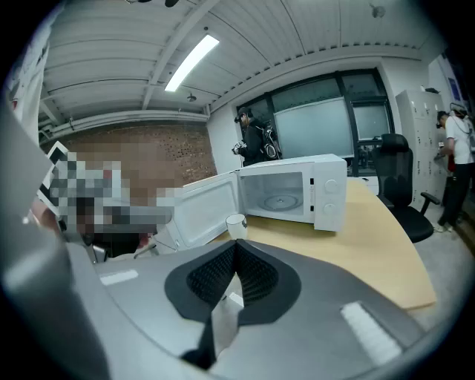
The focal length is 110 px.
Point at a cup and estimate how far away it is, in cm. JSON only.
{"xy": [235, 225], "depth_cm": 38.1}
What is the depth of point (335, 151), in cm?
173.6
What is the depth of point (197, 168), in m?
3.154
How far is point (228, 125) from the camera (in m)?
2.802
